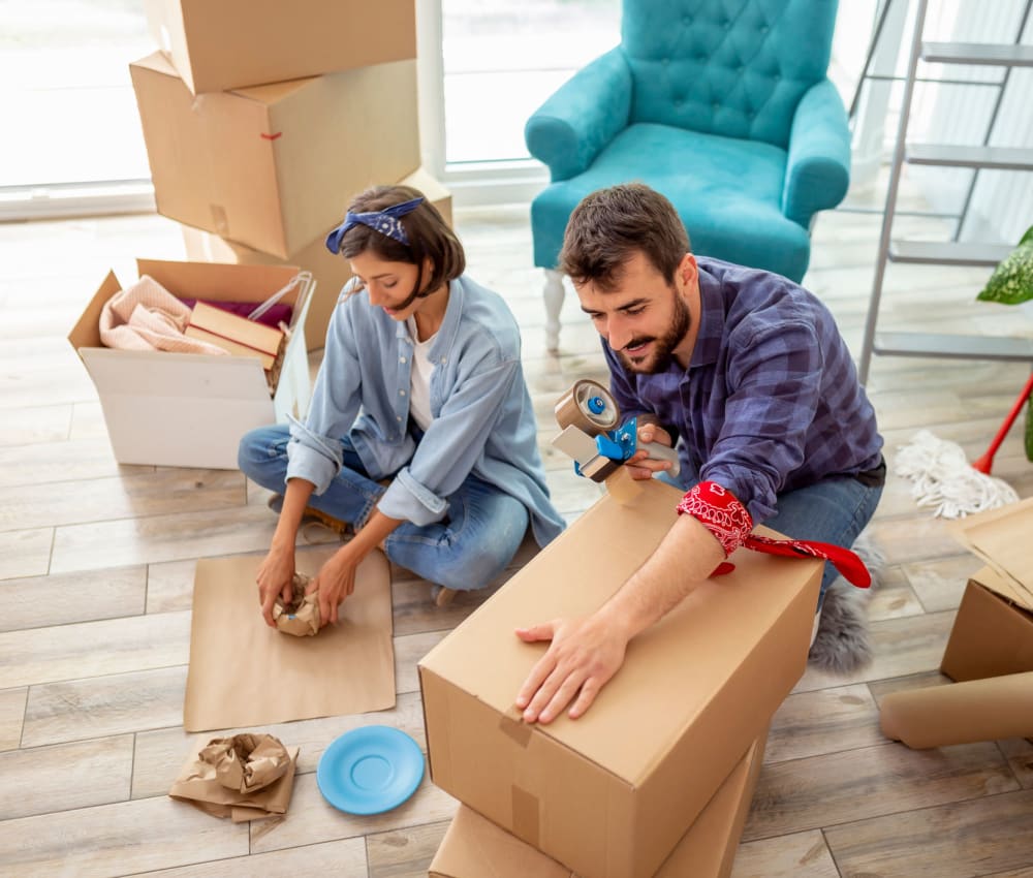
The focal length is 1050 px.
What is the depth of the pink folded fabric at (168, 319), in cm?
227.3
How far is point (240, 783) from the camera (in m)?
1.70
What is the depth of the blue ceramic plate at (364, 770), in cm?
176.1
